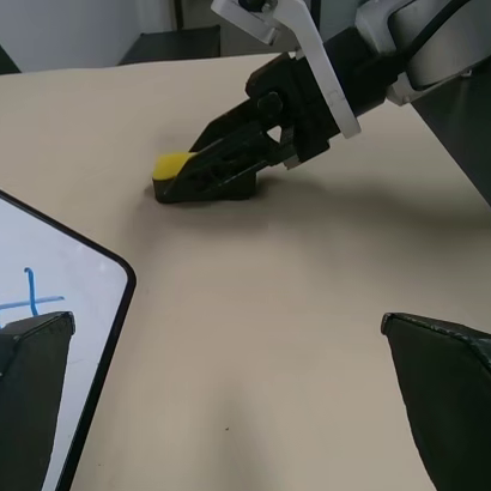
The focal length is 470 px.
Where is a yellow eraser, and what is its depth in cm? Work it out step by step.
Location: (169, 165)
Endpoints: (155, 180), (180, 152)
Apparent size = √((180 − 155)² + (180 − 152)²) = 38 px
Physical size ≈ 2.6 cm
Depth = focal length × physical size ÷ apparent size = 470 × 2.6 ÷ 38 = 32.2 cm
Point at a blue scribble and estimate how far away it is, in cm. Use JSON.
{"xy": [32, 301], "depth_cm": 20.8}
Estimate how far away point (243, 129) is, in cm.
30.1
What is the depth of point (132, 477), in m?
0.18
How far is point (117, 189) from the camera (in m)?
0.36
